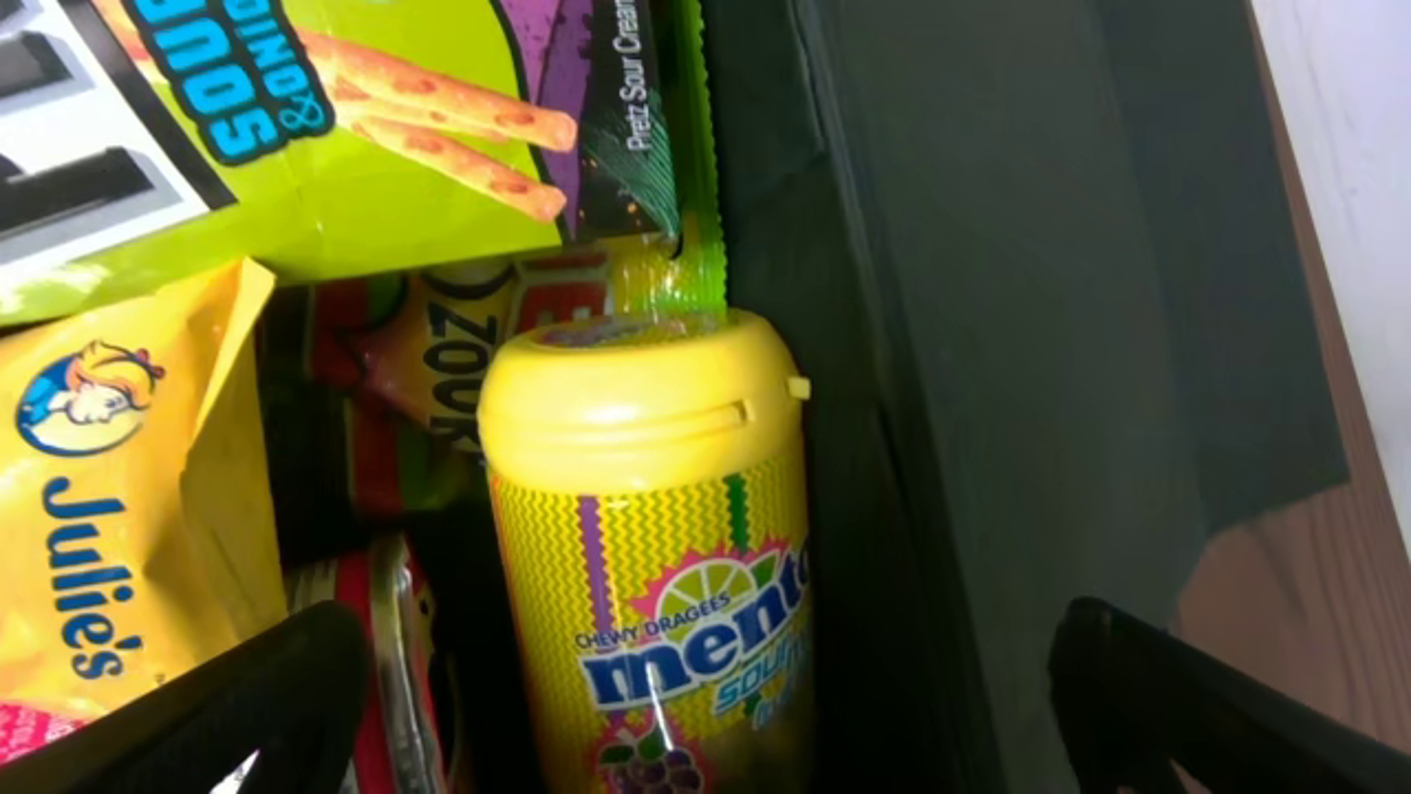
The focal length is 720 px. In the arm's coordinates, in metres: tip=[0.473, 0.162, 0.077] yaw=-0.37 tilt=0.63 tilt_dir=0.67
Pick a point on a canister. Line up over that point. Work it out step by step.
Canister: at (651, 550)
Where the gripper would land: (657, 628)
Gap right in the image ≈ -0.002 m
Gap up in the image ≈ 0.012 m
Image right, in the arm's axes = (cos(yaw), sin(yaw)) = (cos(-0.37), sin(-0.37)) = (0.932, -0.362)
Image up, in the arm's axes = (-sin(yaw), cos(yaw)) = (0.362, 0.932)
Move = gap right * image right + gap up * image up = -0.002 * (0.932, -0.362) + 0.012 * (0.362, 0.932) = (0.002, 0.012) m
Goal = tip + move = (0.473, 0.162) + (0.002, 0.012) = (0.475, 0.174) m
Distance to move = sqrt(0.002^2 + 0.012^2) = 0.012 m
Lined up to begin with (within 0.02 m)? 0.012 < 0.02, so yes
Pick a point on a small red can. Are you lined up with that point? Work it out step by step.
Small red can: at (404, 689)
Where the gripper would land: (657, 628)
Gap right in the image ≈ -0.037 m
Gap up in the image ≈ -0.008 m
Image right, in the arm's axes = (cos(yaw), sin(yaw)) = (cos(-0.37), sin(-0.37)) = (0.932, -0.362)
Image up, in the arm's axes = (-sin(yaw), cos(yaw)) = (0.362, 0.932)
Move = gap right * image right + gap up * image up = -0.037 * (0.932, -0.362) + (-0.008) * (0.362, 0.932) = (-0.037, 0.006) m
Goal = tip + move = (0.473, 0.162) + (-0.037, 0.006) = (0.436, 0.168) m
Distance to move = sqrt((-0.037)^2 + 0.006^2) = 0.037 m
Lined up (within 0.02 m)? 0.037 >= 0.02, so no
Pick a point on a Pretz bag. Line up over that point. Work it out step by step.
Pretz bag: at (442, 111)
Where the gripper would land: (657, 628)
Gap right in the image ≈ -0.036 m
Gap up in the image ≈ 0.073 m
Image right, in the arm's axes = (cos(yaw), sin(yaw)) = (cos(-0.37), sin(-0.37)) = (0.932, -0.362)
Image up, in the arm's axes = (-sin(yaw), cos(yaw)) = (0.362, 0.932)
Move = gap right * image right + gap up * image up = -0.036 * (0.932, -0.362) + 0.073 * (0.362, 0.932) = (-0.007, 0.081) m
Goal = tip + move = (0.473, 0.162) + (-0.007, 0.081) = (0.466, 0.243) m
Distance to move = sqrt((-0.007)^2 + 0.081^2) = 0.081 m
Lined up to begin with (within 0.02 m)? 0.081 >= 0.02, so no
